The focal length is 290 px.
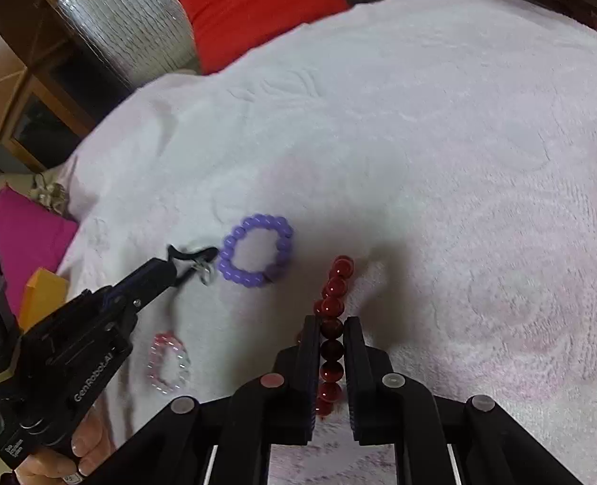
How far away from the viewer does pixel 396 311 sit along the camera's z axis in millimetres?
133

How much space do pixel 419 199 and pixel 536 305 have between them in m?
0.088

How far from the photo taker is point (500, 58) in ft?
0.595

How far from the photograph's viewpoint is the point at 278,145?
0.237 meters

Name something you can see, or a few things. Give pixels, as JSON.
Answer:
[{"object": "red bead bracelet", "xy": [334, 286]}, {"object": "cord", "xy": [205, 273]}, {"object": "orange box", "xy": [40, 293]}, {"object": "pink bead bracelet", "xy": [162, 338]}, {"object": "magenta cushion", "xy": [23, 236]}, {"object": "purple bead bracelet", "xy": [240, 277]}]

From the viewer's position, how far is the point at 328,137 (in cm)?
21.4

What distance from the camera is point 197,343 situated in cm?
18.1

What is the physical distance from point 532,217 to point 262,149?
0.213m

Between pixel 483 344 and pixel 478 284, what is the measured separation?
3.0cm

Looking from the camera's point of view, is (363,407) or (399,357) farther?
(399,357)

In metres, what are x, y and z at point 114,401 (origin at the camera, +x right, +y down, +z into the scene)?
(-0.175, 0.144, 0.201)

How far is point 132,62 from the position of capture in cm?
78.1

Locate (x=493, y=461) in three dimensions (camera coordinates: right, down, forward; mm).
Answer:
(41, 48, 39)

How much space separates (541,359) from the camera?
88 mm

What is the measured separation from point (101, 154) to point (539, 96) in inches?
29.94

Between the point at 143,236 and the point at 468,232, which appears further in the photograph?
the point at 143,236

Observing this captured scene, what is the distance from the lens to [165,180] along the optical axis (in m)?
0.326

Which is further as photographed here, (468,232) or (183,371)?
(183,371)
